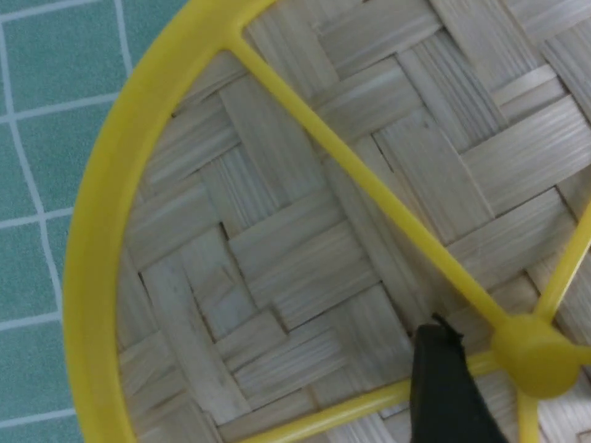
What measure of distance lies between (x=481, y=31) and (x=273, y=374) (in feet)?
0.30

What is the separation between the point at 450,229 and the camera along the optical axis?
0.12 m

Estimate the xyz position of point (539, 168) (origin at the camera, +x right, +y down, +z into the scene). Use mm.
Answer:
(54, -12, 122)

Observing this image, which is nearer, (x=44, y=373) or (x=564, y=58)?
(x=564, y=58)

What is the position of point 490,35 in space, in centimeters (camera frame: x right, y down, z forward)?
(4.4, -4.2, 12.5)

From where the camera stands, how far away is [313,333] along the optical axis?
0.410 feet

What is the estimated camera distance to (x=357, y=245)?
0.13 meters

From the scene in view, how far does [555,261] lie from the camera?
12.1 centimetres

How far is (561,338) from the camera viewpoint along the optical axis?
0.11m

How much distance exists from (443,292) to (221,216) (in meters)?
0.05

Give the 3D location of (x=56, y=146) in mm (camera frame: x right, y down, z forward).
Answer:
(-93, -29, 222)

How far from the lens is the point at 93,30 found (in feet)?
0.72

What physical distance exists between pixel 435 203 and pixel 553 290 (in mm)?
31

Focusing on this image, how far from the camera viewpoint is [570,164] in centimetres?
12.1

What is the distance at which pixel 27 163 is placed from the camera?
0.22 metres

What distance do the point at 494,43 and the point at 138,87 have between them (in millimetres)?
84

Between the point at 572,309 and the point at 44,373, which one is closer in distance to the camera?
the point at 572,309

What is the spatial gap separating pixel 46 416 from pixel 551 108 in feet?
0.71

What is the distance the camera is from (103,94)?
0.722ft

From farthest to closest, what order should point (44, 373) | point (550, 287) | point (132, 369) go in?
point (44, 373), point (132, 369), point (550, 287)

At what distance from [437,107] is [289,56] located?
3.7 cm

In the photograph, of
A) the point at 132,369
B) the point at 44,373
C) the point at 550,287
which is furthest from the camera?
the point at 44,373

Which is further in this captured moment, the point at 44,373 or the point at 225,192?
the point at 44,373
